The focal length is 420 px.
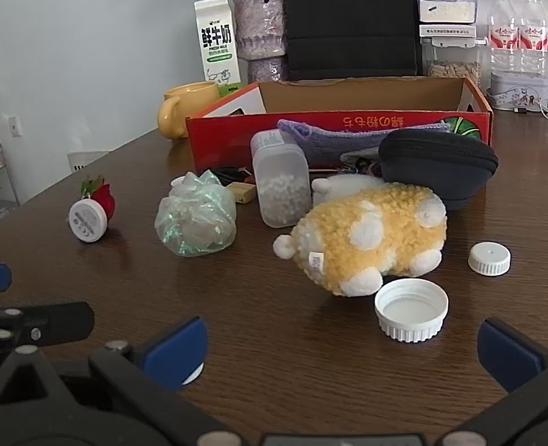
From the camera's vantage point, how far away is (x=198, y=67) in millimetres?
1012

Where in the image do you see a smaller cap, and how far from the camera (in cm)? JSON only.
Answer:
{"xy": [488, 257], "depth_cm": 25.1}

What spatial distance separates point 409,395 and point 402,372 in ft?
0.053

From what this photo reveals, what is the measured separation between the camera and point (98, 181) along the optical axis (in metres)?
0.380

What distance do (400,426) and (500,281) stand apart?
0.130 meters

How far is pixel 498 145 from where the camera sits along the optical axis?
46.6cm

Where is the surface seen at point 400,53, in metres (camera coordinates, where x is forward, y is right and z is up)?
(0.680, 0.219, 0.306)

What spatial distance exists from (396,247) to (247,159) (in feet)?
0.839

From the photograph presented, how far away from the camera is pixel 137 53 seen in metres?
1.077

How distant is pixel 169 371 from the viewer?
0.107 meters

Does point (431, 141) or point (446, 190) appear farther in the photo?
point (446, 190)

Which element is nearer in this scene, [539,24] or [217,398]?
[217,398]

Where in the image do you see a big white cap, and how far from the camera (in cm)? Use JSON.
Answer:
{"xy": [412, 309], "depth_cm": 21.5}

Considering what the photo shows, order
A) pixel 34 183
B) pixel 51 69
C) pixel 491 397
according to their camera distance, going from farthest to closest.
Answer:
pixel 34 183, pixel 51 69, pixel 491 397

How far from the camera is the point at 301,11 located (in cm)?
73.4

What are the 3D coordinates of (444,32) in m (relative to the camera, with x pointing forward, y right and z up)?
(0.600, 0.273, 0.319)

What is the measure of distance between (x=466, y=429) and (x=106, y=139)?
1393mm

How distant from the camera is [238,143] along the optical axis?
0.447m

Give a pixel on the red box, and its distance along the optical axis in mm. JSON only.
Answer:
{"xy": [233, 139], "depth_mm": 446}

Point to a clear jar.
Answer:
(281, 184)

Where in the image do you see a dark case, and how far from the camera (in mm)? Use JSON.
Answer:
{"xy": [437, 166], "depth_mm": 224}

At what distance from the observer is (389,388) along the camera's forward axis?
18.8cm

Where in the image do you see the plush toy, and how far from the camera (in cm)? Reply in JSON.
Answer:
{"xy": [371, 240], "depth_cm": 21.8}
